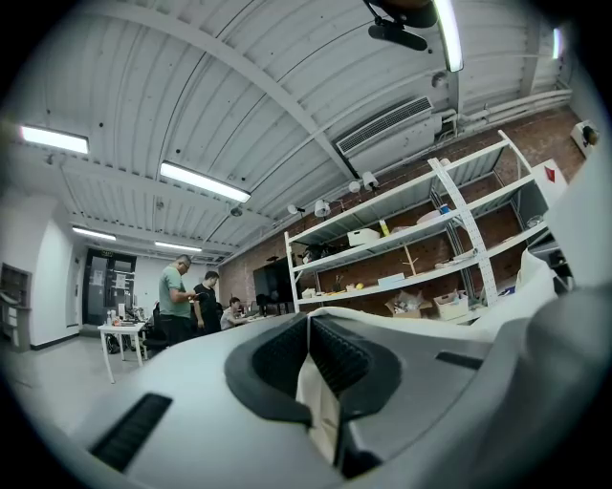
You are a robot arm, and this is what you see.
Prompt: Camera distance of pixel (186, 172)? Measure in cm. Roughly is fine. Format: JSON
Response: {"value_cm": 123}

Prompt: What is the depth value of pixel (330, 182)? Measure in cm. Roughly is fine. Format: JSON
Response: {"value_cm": 246}

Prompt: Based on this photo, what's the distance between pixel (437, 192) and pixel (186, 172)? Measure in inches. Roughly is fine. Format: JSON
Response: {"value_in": 115}

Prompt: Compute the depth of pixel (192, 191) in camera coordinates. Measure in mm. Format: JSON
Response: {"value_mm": 1934}

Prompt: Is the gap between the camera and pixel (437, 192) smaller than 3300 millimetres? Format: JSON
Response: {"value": true}

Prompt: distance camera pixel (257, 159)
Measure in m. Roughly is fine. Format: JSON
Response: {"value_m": 1.74}

